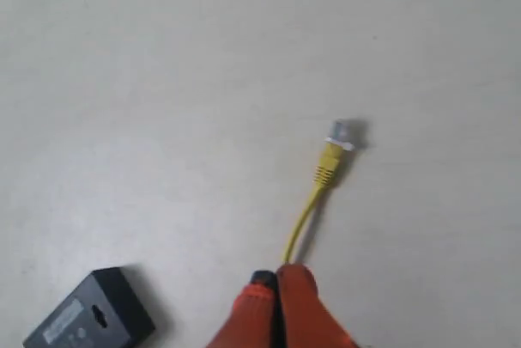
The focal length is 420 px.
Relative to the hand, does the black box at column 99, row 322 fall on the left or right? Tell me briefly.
Relative to my fingers, the black box at column 99, row 322 is on my left.
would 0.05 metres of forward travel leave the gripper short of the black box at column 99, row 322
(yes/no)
Yes
